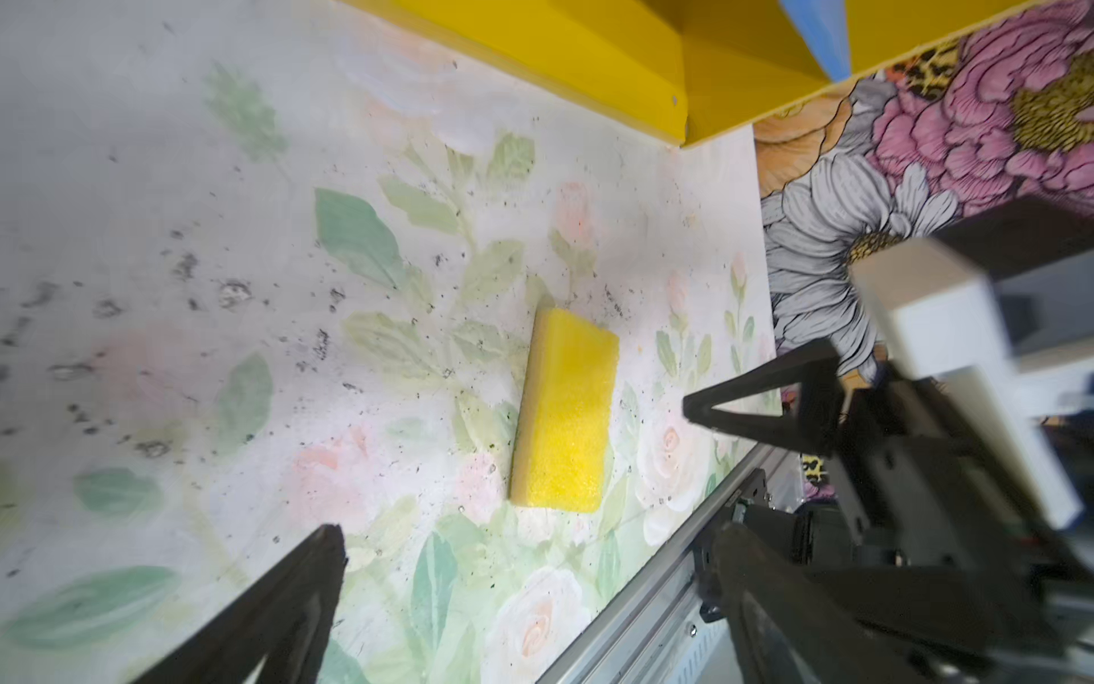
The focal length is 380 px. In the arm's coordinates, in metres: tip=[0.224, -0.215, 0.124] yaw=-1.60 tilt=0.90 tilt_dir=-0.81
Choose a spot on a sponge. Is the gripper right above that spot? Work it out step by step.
Sponge: at (563, 415)
Spot straight below the gripper: (364, 472)
Error right in the image ≈ 0.117 m
Error up in the image ≈ 0.018 m
Image right, in the arm's axes = (cos(yaw), sin(yaw)) = (cos(-1.60), sin(-1.60)) = (-0.029, -1.000)
Image up, in the arm's axes = (-sin(yaw), cos(yaw)) = (1.000, -0.029)
Move = error right * image right + error up * image up = 0.117 * (-0.029, -1.000) + 0.018 * (1.000, -0.029) = (0.015, -0.118) m
Goal = tip + move = (0.224, -0.215) + (0.015, -0.118) = (0.239, -0.333) m
Length of the move = sqrt(0.015^2 + (-0.118)^2) = 0.119 m
Lined up (within 0.02 m)? 0.119 >= 0.02, so no
